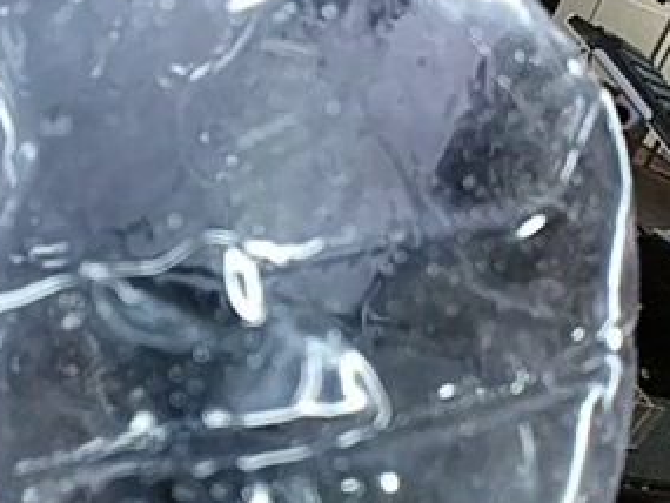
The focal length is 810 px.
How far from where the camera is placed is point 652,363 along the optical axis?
3.354 metres

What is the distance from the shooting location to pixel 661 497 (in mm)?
813

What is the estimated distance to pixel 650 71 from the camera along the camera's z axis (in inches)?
29.22

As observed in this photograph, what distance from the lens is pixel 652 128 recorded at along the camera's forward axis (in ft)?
2.248

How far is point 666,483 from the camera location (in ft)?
2.764
